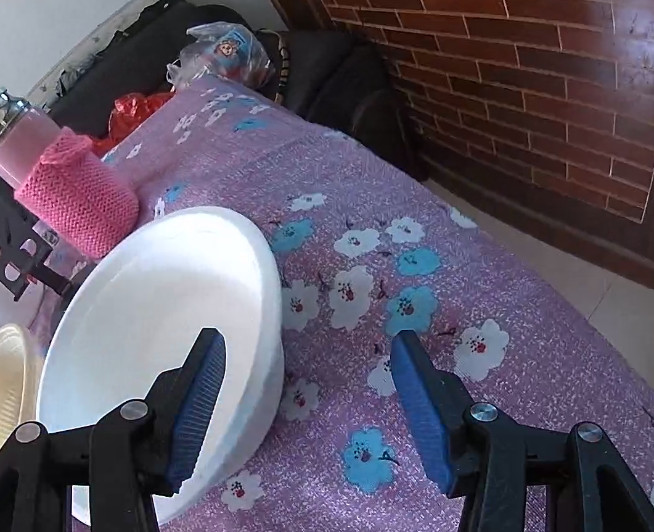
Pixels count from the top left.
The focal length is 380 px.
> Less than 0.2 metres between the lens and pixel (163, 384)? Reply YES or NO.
YES
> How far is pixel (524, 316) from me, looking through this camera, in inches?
4.9 inches
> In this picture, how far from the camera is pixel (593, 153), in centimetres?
58.9 centimetres
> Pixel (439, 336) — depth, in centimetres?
13.1 centimetres
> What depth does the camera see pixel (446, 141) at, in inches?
39.0 inches
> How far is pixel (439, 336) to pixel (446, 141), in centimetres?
98.2 centimetres
